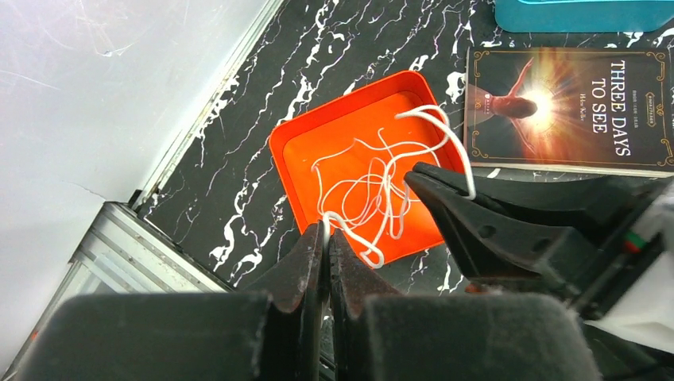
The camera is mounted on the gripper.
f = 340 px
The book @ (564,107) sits 14.9 inches from the camera.
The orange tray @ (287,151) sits 17.1 inches from the camera.
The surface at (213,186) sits 17.6 inches from the camera.
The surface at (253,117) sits 17.7 inches from the camera.
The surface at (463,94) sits 16.1 inches from the camera.
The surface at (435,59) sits 16.6 inches from the camera.
